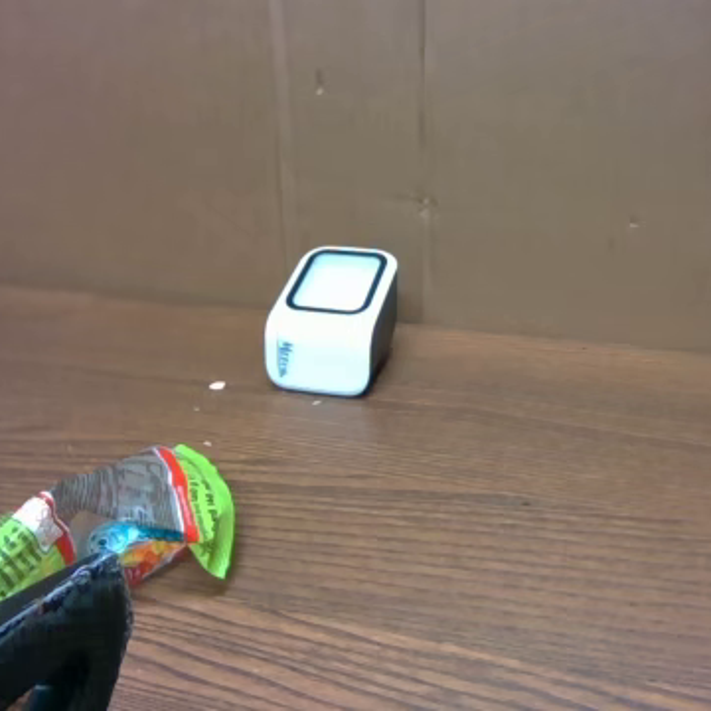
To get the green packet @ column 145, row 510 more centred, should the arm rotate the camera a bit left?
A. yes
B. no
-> A
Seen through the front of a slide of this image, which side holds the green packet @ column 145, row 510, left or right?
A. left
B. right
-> A
